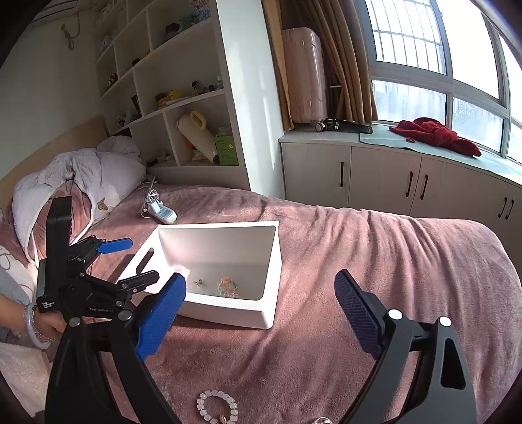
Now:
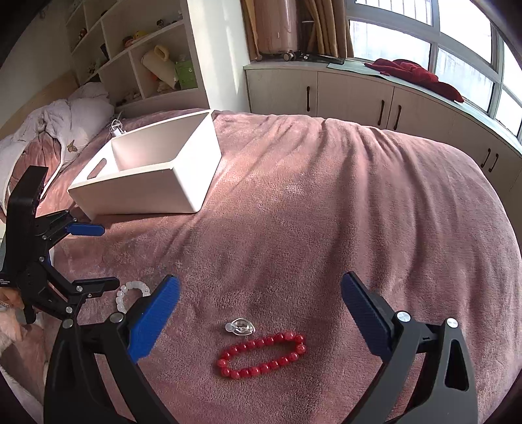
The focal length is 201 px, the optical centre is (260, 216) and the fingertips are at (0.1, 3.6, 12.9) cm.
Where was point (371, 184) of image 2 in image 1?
[417, 296]
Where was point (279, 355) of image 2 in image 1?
out of view
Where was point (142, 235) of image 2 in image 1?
[214, 348]
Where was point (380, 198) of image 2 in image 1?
[424, 310]
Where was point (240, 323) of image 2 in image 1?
[321, 420]
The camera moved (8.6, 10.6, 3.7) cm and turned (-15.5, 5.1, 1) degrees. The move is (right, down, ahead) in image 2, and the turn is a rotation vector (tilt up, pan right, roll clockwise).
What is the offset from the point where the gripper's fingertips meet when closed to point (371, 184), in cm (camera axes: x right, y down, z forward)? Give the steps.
Same point in image 1: (417, 296)
Lens distortion: too large to triangulate
Depth by eye ~ 25.9 cm
Right of the camera ~ 16.1 cm
Down from the camera ~ -4.7 cm
Offset = (right, down, depth) - fingertips = (16.1, -4.7, 25.9) - (0.1, 3.6, 12.9) = (16.0, -8.3, 13.0) cm
Between the fingers? no
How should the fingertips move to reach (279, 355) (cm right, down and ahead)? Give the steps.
Same point in image 1: out of view, so can't triangulate
Depth by eye ~ 15.5 cm
Right of the camera ~ 1.7 cm
Down from the camera ~ 13.0 cm
Offset = (right, down, depth) - fingertips = (1.7, 13.0, 15.5) - (0.1, 3.6, 12.9) = (1.6, 9.4, 2.6) cm
Between the fingers? no
